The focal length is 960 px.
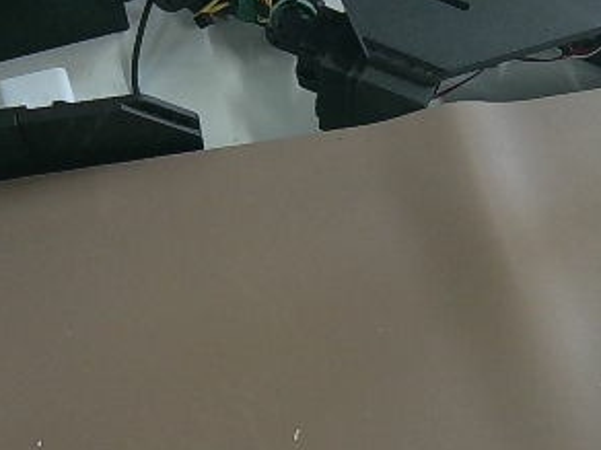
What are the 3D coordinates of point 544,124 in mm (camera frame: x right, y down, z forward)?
(170, -71, 660)

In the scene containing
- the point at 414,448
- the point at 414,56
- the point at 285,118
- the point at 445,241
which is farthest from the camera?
the point at 285,118

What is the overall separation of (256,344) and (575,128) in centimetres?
27.0

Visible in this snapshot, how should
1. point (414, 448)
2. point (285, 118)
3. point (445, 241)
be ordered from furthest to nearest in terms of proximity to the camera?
point (285, 118)
point (445, 241)
point (414, 448)

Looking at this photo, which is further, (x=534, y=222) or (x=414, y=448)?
(x=534, y=222)

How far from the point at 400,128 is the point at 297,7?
161 millimetres

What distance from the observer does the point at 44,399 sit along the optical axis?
1.882 feet

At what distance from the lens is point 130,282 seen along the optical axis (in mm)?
607

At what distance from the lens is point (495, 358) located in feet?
1.92

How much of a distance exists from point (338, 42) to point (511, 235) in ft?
0.63

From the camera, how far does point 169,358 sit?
1.920ft

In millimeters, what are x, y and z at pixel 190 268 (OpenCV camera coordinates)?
(-69, 28, 611)

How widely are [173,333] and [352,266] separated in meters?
0.12

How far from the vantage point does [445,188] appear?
0.64 m

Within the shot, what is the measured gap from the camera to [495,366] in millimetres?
582

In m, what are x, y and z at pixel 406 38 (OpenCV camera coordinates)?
(0.074, -0.130, 0.668)

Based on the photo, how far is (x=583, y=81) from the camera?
0.80m

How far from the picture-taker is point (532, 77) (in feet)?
2.61

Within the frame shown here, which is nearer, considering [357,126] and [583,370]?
[583,370]

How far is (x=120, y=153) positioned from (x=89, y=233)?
58 mm

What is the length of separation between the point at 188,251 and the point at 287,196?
0.243ft

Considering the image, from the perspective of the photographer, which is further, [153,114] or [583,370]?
[153,114]

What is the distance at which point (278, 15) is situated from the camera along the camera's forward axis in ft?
2.47
